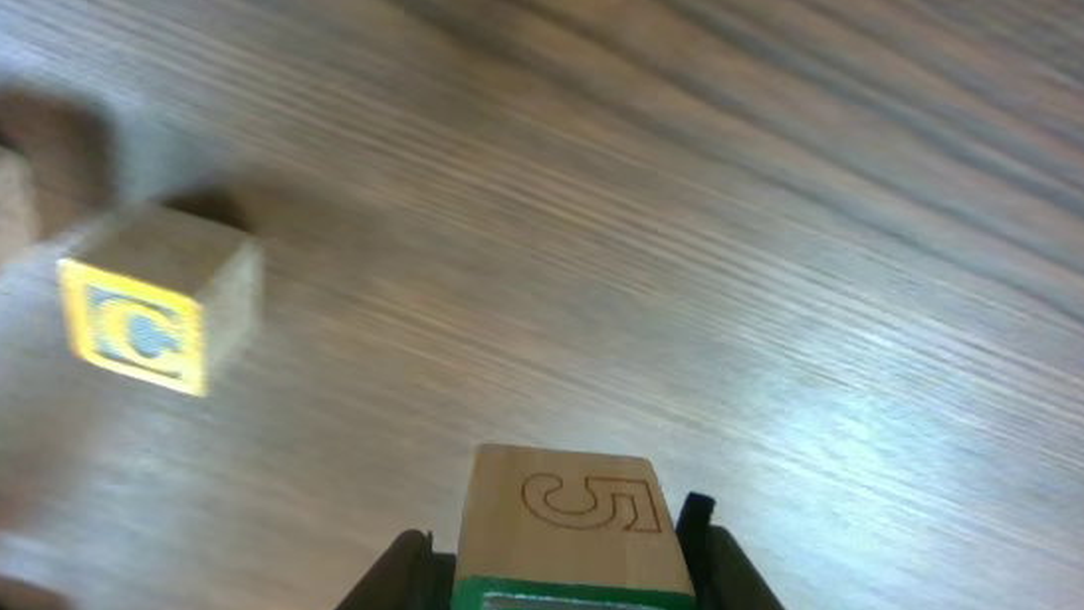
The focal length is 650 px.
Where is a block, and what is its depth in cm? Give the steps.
Location: (573, 595)
Edges: (459, 566), (690, 585)
Size in the image = √((690 - 459)² + (585 - 566)²) = 232 px
Actual size ≈ 2.7 cm
Distance from the camera = focal length × actual size / size in the image = 650 × 2.7 / 232 = 7.6 cm
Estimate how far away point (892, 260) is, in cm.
14.4
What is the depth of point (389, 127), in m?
0.141
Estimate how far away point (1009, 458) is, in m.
0.173
